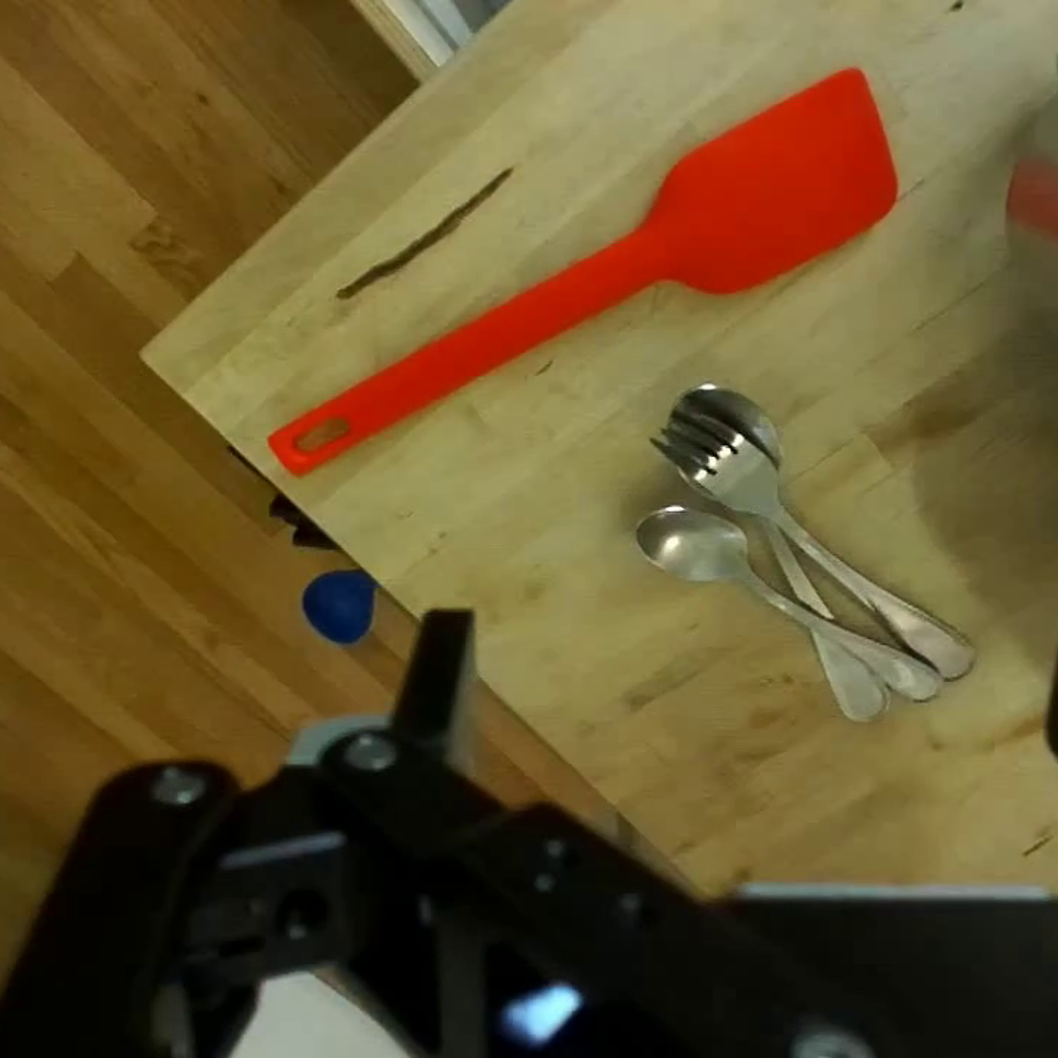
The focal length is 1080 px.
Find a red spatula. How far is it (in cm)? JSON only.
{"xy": [767, 193], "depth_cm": 38.2}
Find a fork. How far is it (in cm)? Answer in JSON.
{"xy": [738, 473], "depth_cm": 43.5}
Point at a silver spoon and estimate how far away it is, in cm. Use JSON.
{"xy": [694, 544], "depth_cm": 44.4}
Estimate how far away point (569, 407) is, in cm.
43.1
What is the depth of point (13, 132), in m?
1.260
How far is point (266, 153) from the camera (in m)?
1.255
